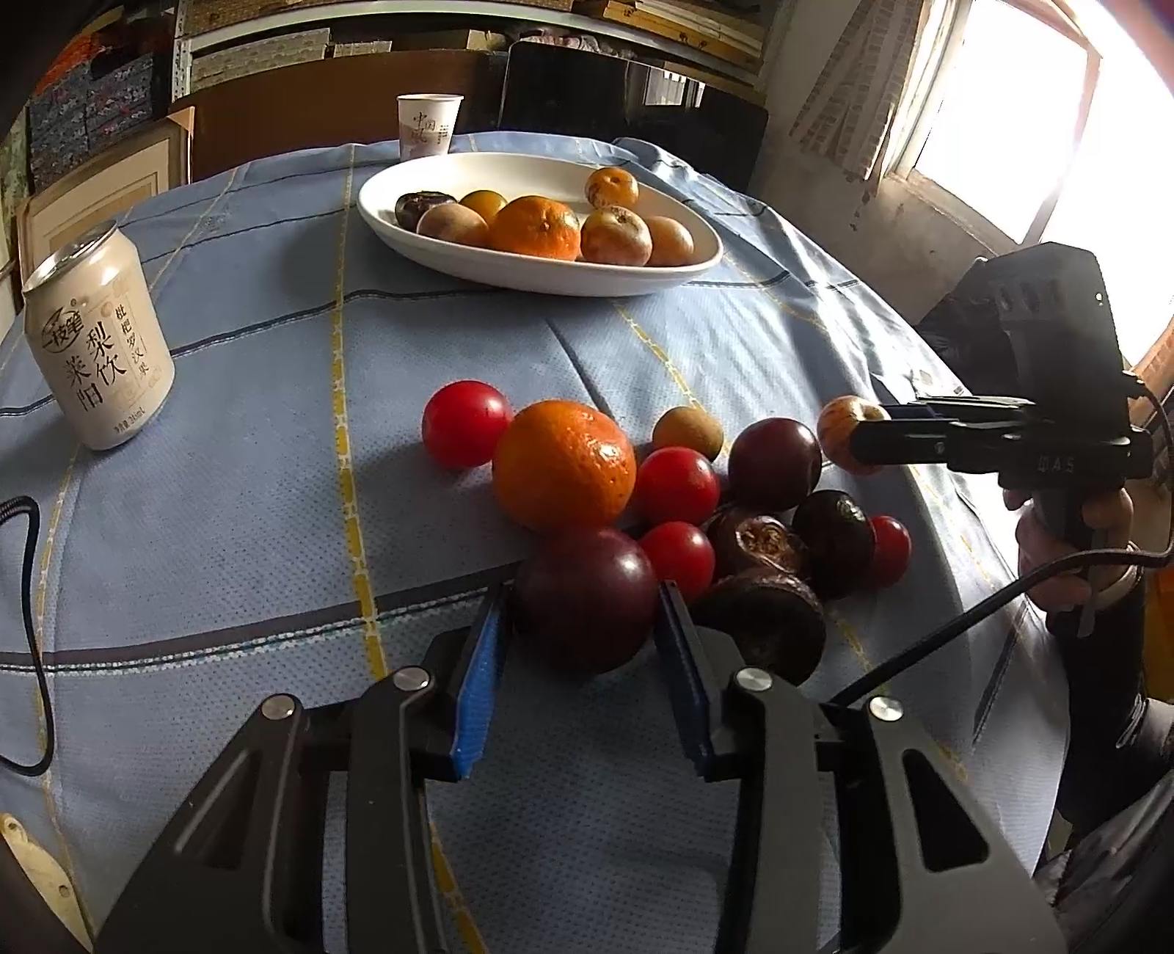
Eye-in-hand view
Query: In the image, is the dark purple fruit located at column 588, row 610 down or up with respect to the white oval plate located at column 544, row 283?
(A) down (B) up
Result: A
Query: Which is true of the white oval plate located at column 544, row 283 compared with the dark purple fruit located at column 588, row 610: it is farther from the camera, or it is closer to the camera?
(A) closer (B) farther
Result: B
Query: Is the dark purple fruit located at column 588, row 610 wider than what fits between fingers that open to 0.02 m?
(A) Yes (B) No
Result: A
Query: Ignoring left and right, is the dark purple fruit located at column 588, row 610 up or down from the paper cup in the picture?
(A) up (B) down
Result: B
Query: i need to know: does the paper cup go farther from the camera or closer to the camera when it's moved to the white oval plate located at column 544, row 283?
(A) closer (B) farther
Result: A
